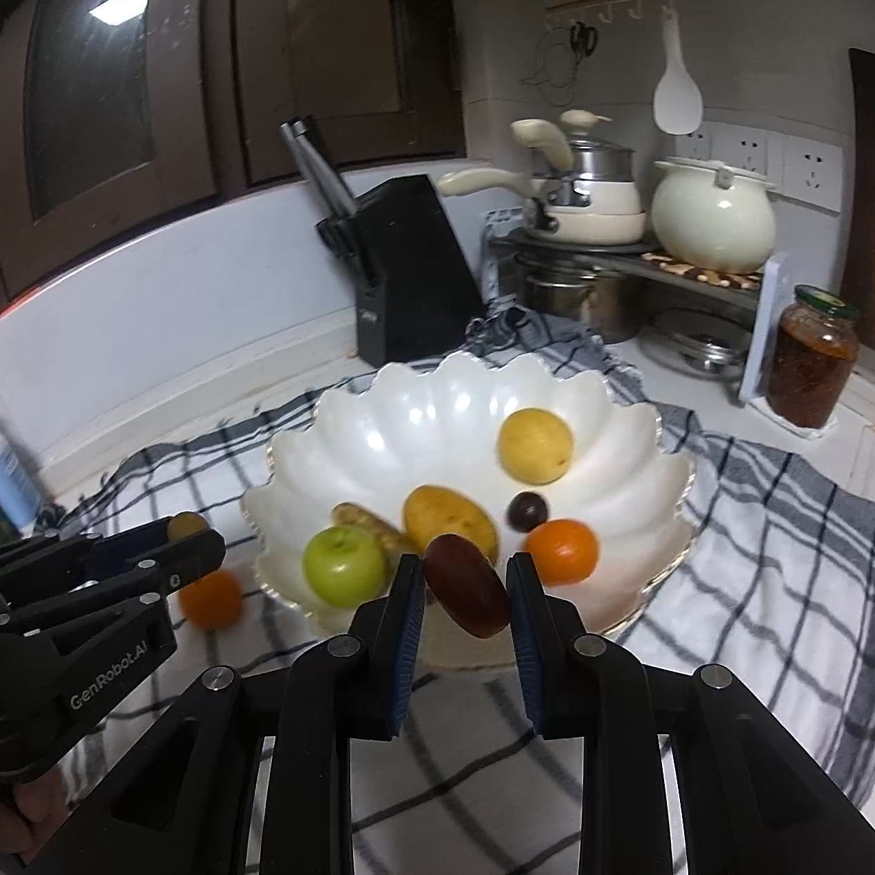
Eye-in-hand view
Pick the item nearer the photo's right edge: the jar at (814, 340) or the green apple? The jar.
Which wording, closer to or farther from, turns 'the jar is ___ the lens than the small dark red oval fruit at (459, 575)' into an incorrect statement? Closer to.
If the jar is pushed straight away from the small dark red oval fruit at (459, 575), which way does the jar slide in the image, left or right? Right.
